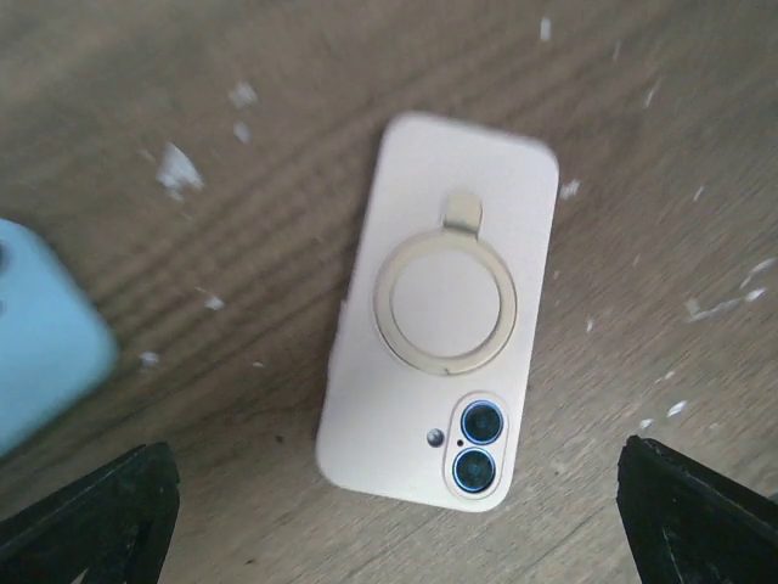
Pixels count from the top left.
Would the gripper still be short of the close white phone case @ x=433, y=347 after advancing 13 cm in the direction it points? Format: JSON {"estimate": false}
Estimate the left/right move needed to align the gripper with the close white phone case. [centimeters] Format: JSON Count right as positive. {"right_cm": 1.5}
